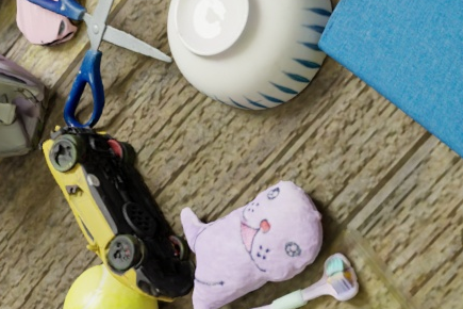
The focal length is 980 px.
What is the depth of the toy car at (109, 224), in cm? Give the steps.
Edge pixels: (71, 127), (168, 301)
True size ≈ 13.9 cm
Size in the image = √((168 − 71)² + (301 − 127)²) = 199 px
Distance = focal length × true size / size in the image = 980 × 13.9 / 199 = 68.5 cm
